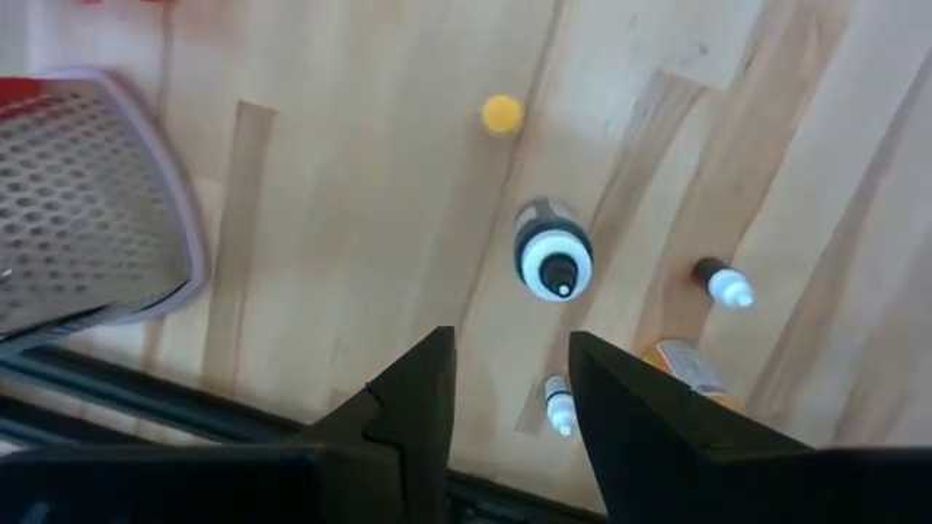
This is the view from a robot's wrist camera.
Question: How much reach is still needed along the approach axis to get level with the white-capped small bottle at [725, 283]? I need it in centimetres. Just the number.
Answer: 12.8

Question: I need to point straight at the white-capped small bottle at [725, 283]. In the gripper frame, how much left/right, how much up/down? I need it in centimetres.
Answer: right by 12.1, down by 3.5

